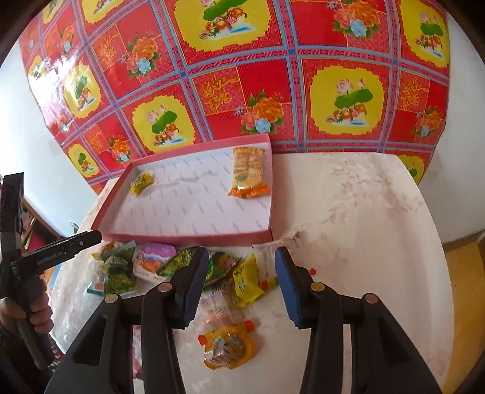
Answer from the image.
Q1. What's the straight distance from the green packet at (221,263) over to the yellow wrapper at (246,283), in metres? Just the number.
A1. 0.033

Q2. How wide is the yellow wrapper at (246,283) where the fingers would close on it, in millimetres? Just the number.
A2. 21

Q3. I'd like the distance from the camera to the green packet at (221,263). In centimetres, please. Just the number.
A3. 16.9

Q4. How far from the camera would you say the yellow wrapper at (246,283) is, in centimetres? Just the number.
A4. 14.7

